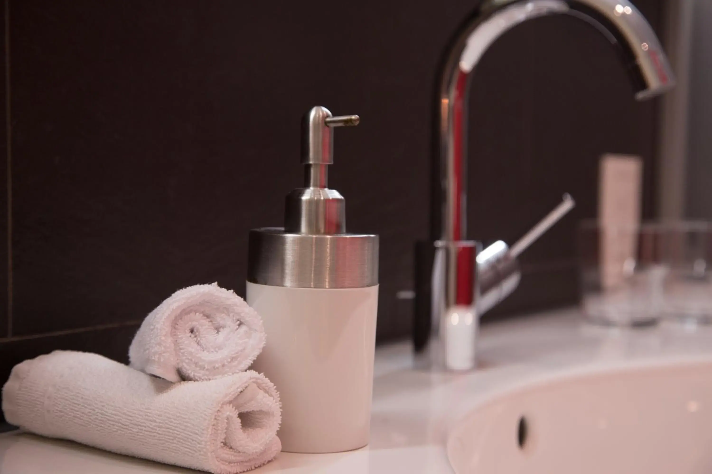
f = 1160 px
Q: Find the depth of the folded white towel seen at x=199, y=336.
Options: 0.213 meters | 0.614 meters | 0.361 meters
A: 0.614 meters
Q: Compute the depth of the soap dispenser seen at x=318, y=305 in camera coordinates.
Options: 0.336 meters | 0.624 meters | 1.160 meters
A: 0.624 meters
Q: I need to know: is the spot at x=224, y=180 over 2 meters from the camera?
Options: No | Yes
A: No
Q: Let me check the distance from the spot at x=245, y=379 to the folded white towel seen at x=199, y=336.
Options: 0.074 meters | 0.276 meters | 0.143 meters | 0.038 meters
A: 0.038 meters
